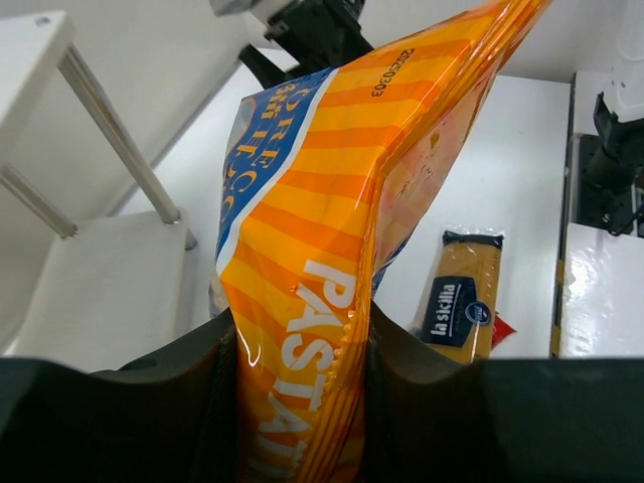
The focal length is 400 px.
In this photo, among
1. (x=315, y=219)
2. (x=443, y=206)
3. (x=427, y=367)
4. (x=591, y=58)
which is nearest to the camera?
(x=427, y=367)

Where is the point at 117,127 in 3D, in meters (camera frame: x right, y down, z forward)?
(-0.225, -0.130, 0.431)

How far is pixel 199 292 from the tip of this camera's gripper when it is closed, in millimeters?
471

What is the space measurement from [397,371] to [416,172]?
0.059 m

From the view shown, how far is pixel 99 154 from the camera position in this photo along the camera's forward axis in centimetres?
66.6

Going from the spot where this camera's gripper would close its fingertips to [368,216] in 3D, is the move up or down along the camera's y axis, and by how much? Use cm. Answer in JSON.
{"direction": "up", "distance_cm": 2.3}

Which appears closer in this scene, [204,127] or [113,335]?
[113,335]

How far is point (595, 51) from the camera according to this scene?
73.0cm

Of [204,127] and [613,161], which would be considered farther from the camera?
[204,127]

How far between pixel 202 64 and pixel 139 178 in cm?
46.7

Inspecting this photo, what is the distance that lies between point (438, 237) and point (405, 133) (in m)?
0.521

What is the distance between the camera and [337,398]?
0.085 metres

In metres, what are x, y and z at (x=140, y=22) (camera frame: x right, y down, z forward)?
(-0.313, -0.384, 0.674)

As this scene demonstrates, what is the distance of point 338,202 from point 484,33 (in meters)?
0.056

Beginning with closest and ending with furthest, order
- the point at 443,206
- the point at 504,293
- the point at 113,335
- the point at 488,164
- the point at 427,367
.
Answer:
the point at 427,367
the point at 113,335
the point at 504,293
the point at 443,206
the point at 488,164

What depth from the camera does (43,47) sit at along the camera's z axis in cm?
31.3

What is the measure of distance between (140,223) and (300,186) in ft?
1.776

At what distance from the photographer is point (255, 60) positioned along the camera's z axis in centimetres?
40.7

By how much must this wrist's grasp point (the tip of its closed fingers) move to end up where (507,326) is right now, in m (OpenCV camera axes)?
(0.240, 0.086, 0.346)

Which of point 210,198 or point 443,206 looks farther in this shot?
point 210,198

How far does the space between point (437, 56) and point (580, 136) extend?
2.337 ft

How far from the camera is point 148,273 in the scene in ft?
1.737

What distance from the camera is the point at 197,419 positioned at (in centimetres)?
6.8

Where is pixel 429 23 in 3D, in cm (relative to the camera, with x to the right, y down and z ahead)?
(21.7, -44.9, 79.5)

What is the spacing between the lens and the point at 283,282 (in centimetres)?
9.0

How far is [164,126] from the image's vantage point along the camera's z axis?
79.1cm

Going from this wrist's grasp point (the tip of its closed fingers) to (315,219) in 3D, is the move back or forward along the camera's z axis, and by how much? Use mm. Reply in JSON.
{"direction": "back", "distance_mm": 54}
